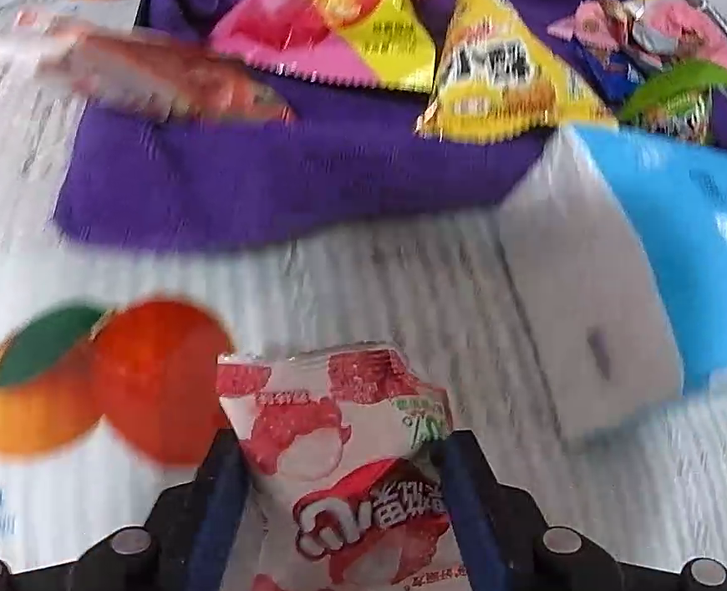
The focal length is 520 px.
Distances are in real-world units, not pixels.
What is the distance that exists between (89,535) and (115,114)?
0.11m

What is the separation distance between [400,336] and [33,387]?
0.362 ft

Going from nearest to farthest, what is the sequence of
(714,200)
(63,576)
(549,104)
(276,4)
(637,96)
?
(63,576) → (714,200) → (549,104) → (276,4) → (637,96)

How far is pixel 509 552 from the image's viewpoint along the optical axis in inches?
2.87

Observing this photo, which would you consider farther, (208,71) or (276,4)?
(276,4)

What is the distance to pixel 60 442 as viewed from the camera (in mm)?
117

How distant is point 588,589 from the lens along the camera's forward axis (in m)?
0.06

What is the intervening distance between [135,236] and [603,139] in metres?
0.14

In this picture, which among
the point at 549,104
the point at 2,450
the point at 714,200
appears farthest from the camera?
the point at 549,104

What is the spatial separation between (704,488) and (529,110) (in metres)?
0.15

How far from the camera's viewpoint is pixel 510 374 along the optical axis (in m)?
0.16

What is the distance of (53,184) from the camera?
0.512 feet

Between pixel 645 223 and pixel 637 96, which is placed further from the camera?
pixel 637 96

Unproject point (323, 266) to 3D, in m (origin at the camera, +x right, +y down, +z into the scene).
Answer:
(-0.012, -0.009, 0.162)

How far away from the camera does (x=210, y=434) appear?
12.8cm

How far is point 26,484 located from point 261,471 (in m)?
0.07

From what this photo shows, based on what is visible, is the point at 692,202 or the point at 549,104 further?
the point at 549,104

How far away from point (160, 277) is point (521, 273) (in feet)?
0.39

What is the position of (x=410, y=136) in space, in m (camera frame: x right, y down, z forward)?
(0.014, -0.048, 0.149)

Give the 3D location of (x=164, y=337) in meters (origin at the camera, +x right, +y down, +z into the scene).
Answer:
(-0.057, 0.012, 0.139)

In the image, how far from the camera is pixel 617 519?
0.14m

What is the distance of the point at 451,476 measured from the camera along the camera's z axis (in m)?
0.10

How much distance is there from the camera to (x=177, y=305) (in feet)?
0.47
